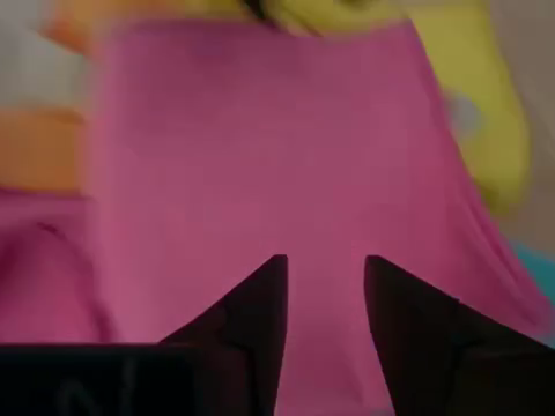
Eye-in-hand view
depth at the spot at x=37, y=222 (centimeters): 16.4
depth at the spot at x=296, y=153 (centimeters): 16.4
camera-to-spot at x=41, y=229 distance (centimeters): 16.8
